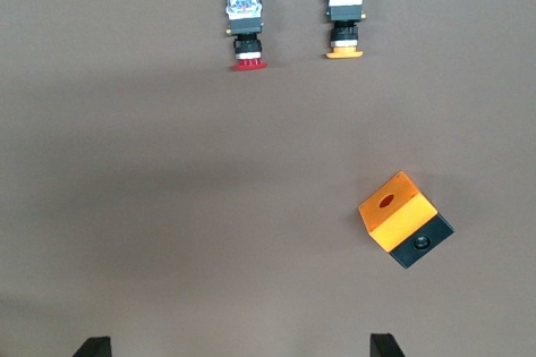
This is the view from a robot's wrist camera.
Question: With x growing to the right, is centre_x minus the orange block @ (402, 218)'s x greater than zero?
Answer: No

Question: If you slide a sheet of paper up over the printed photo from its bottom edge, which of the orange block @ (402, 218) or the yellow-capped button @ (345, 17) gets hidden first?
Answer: The orange block

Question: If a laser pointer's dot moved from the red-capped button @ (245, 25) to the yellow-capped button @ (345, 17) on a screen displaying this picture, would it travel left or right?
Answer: Right

